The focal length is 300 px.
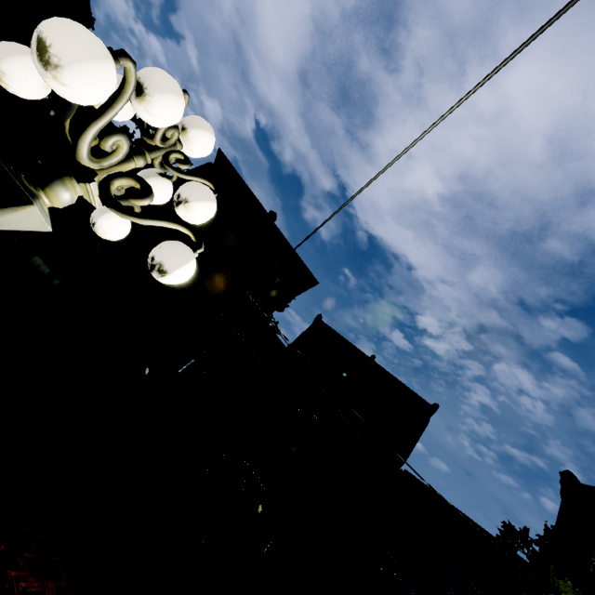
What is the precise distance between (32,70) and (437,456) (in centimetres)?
9715

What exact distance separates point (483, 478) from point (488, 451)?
667 cm

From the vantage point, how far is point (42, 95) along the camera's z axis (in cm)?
163

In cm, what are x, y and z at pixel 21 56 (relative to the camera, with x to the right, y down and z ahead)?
(-138, -121, 149)

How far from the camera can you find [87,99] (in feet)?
3.59

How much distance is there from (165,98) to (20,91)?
86cm

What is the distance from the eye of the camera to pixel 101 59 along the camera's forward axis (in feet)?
3.44

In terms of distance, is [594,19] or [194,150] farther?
[594,19]

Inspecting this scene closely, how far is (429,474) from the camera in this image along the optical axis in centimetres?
7769

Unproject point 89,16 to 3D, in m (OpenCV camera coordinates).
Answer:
(-9.51, -12.87, 13.61)

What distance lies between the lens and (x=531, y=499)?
2830 inches

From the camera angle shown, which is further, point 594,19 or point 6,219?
point 594,19

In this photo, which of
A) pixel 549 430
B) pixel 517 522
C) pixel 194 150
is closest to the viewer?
pixel 194 150

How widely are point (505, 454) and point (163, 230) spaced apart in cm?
9670

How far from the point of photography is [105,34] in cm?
7806

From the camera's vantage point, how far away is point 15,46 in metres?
1.49

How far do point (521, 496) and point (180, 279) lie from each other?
336 ft

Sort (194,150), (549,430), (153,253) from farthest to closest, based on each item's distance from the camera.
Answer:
1. (549,430)
2. (194,150)
3. (153,253)

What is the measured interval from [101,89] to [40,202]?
0.67 metres

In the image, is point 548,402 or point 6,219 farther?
point 548,402

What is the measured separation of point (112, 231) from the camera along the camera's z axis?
6.88ft

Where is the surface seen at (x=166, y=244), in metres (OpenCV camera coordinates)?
(-0.70, -0.29, 1.61)

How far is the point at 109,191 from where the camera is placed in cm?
160
